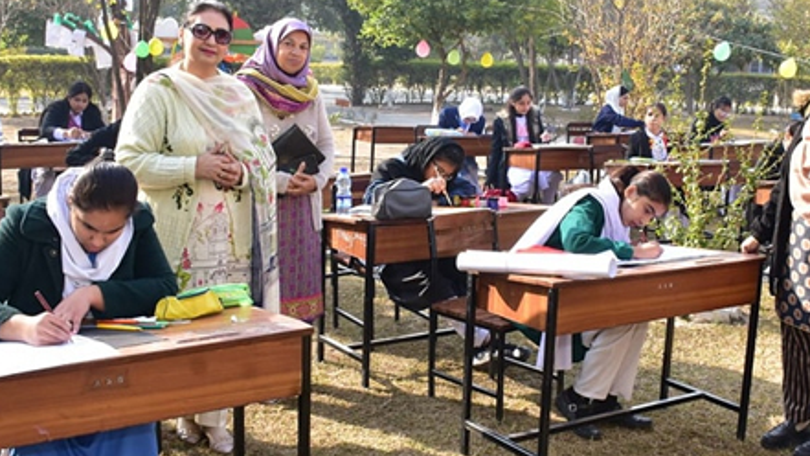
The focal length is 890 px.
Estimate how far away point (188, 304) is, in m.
2.775
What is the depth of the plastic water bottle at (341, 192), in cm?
535.4
